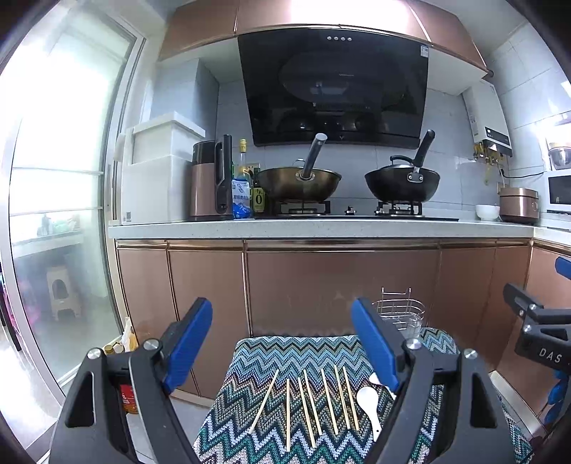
Which one is farther, camera-wise: the point at (325, 279) or the point at (367, 137)?
[A] the point at (367, 137)
[B] the point at (325, 279)
=> A
Which of the two, the point at (107, 300) or the point at (401, 75), is further from the camera?
[A] the point at (401, 75)
[B] the point at (107, 300)
=> B
Does the point at (195, 253) fall at a range of less than 48cm from the camera?
[A] Yes
[B] No
=> B
How much distance lies between the point at (105, 288) and the point at (195, 253), point to point?
[A] 66.4cm
[B] 41.9cm
[C] 26.5cm
[D] 105.0cm
=> A
How far does the point at (105, 288) lie from the point of view of this shot?
[A] 53.0cm
[B] 78.8cm
[C] 117.1cm
[D] 35.7cm
=> B
